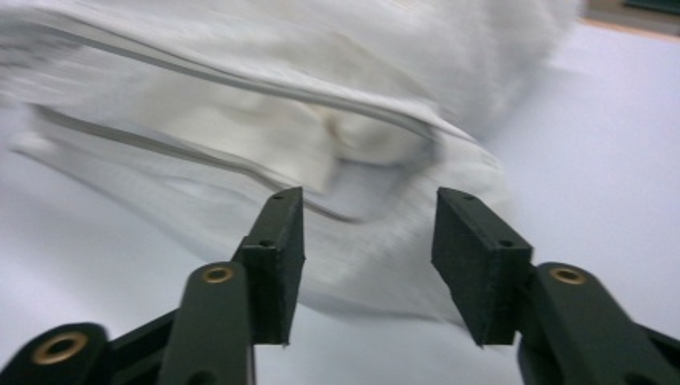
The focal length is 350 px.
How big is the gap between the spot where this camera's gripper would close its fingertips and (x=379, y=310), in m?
0.049

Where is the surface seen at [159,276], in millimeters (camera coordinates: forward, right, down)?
(150, -78, 37)

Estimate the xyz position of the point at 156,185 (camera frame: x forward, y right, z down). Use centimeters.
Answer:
(17.9, -9.4, -0.3)

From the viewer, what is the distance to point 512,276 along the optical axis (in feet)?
0.230

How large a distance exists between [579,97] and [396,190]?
180mm

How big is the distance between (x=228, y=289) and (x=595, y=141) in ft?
0.785

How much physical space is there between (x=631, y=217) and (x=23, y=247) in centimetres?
29.3

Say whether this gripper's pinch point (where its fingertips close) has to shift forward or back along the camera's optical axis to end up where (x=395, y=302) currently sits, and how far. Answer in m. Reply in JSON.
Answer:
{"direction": "forward", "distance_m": 0.028}

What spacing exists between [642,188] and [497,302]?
17.9 centimetres

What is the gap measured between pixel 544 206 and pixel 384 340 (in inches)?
4.41

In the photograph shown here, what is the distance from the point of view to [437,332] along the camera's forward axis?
0.441 feet

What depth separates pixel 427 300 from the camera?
13.9cm

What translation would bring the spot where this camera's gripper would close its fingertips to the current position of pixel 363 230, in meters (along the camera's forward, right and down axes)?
(0.041, 0.002, 0.010)

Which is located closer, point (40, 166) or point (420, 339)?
point (420, 339)

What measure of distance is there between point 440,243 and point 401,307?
5.8cm

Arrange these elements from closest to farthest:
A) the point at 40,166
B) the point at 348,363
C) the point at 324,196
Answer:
the point at 348,363, the point at 324,196, the point at 40,166

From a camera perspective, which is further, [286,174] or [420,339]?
[286,174]

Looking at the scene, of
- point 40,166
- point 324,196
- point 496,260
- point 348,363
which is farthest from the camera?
point 40,166

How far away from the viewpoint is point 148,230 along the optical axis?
0.543 feet

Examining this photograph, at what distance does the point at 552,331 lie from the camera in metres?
0.057

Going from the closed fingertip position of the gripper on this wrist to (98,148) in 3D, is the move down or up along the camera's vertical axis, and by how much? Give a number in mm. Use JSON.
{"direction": "up", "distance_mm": 31}

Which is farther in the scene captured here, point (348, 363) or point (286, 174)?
point (286, 174)

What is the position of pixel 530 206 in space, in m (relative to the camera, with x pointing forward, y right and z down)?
(0.179, 0.098, 0.007)

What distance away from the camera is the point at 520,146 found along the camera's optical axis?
0.210 m

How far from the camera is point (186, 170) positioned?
0.180 m

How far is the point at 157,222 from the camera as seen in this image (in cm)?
16.7

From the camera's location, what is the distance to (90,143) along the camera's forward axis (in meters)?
0.195
